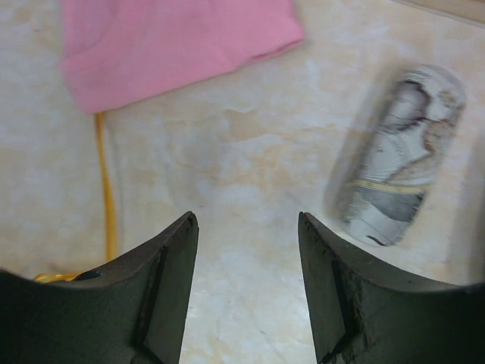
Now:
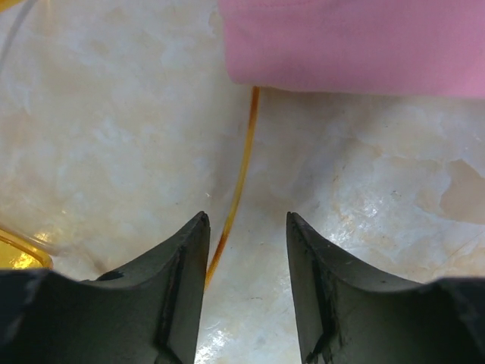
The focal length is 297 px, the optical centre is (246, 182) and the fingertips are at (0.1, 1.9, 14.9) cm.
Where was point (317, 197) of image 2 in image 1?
[165, 161]
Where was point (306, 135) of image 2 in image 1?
[143, 130]
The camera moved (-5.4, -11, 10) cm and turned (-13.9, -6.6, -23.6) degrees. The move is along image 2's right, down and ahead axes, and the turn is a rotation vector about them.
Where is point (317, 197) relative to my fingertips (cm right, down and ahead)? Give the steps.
In image 1: (165, 161)
Lens distortion: small
Without the rotation = (165, 161) rotated by (13.9, 6.6, 23.6) degrees = (227, 64)
Shift in y = 64 − 197 = -133 px
Pixels from centre = 64 − 182 = -118 px
Depth = (focal length × move down − pixels from centre × move ahead) ÷ shift = (297 × (-11) − (-118) × 10) ÷ (-133) = (-3267 − (-1180)) ÷ (-133) = -2087 ÷ (-133) = 15.7 cm
Right of the camera = (x − centre x) × depth ÷ focal length = (317 − 246) × 15.7 ÷ 297 = 3.8 cm
Down from the camera = (y − centre y) × depth ÷ focal length = (197 − 182) × 15.7 ÷ 297 = 0.8 cm
From the fingertips = (right, down, depth) − fingertips = (3.8, 0.8, 15.7) − (0.1, 1.9, 14.9) = (3.7, -1.1, 0.8) cm
Would closing now pinch that exact spot? maybe
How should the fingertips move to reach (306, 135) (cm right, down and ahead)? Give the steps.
In image 1: (143, 130)
Lens distortion: small
Without the rotation = (143, 130) rotated by (13.9, 6.6, 23.6) degrees = (218, 22)
Shift in y = 22 − 135 = -113 px
Pixels from centre = 22 − 182 = -160 px
Depth = (focal length × move down − pixels from centre × move ahead) ÷ shift = (297 × (-11) − (-160) × 10) ÷ (-113) = (-3267 − (-1600)) ÷ (-113) = -1667 ÷ (-113) = 14.8 cm
Right of the camera = (x − centre x) × depth ÷ focal length = (306 − 246) × 14.8 ÷ 297 = 3.0 cm
Down from the camera = (y − centre y) × depth ÷ focal length = (135 − 182) × 14.8 ÷ 297 = -2.3 cm
From the fingertips = (right, down, depth) − fingertips = (3.0, -2.3, 14.8) − (0.1, 1.9, 14.9) = (2.9, -4.2, -0.1) cm
Would closing now pinch that exact spot? no
